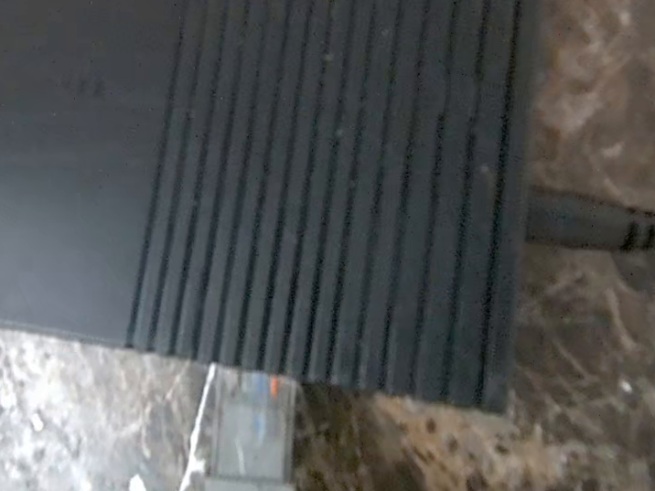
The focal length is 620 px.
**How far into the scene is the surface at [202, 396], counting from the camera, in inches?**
4.5

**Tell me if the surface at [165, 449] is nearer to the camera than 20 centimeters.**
yes

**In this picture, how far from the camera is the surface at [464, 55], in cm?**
8.7

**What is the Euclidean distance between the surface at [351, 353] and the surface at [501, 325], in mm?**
20

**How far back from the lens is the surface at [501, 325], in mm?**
85

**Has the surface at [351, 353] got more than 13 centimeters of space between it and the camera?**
no

